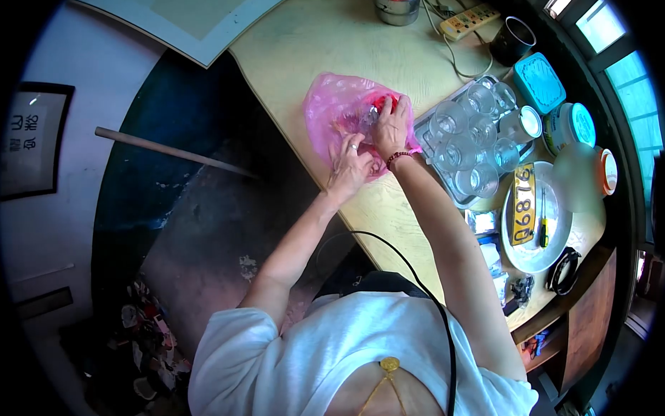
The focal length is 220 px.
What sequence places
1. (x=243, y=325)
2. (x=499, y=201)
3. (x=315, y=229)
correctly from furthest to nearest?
(x=499, y=201) → (x=315, y=229) → (x=243, y=325)

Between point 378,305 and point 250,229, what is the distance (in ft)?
4.88

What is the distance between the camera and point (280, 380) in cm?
15.7

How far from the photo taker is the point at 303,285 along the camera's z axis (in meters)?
1.47

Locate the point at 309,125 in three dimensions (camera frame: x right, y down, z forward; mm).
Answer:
(-52, -187, 473)

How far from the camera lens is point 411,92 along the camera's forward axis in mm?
491

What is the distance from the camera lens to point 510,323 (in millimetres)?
455

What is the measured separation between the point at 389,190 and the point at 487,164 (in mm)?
253

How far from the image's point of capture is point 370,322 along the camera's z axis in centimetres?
25.7

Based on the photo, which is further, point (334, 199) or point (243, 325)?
point (334, 199)

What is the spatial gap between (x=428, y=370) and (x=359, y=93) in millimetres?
511

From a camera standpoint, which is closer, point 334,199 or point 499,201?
point 334,199

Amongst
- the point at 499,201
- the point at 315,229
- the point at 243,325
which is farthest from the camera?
the point at 499,201

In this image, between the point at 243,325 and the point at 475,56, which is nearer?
the point at 243,325

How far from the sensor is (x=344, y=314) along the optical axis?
255 mm

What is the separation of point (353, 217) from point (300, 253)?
8.80 inches

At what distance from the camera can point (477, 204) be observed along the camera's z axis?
46.8 cm

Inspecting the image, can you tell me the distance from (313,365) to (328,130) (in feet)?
1.52

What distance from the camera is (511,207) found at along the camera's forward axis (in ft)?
1.37

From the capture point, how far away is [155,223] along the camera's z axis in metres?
1.66

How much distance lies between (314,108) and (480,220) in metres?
0.48

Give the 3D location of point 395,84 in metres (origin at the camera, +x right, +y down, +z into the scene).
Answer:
(0.167, -0.325, 0.498)

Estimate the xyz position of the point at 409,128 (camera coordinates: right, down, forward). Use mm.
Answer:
(167, -172, 432)
